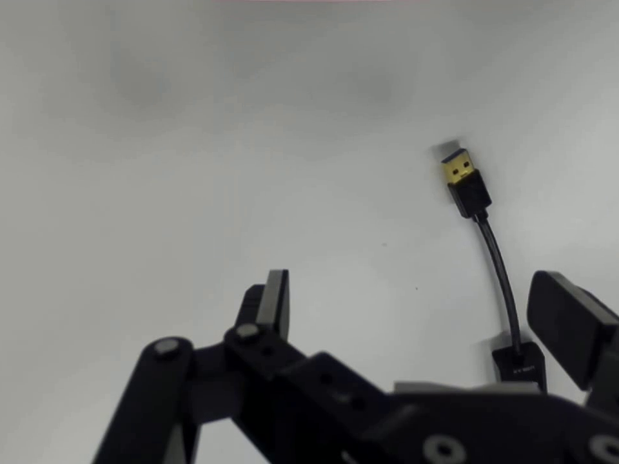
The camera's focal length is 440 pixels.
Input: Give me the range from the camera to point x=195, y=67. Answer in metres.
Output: approx. 0.181 meters
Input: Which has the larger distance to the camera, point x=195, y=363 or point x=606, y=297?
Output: point x=606, y=297
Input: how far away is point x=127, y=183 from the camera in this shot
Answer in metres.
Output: approx. 0.207 meters
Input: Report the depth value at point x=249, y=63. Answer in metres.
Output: approx. 0.180 meters
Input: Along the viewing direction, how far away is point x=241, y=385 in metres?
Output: approx. 0.108 meters
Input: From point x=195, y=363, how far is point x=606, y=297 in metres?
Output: approx. 0.238 meters
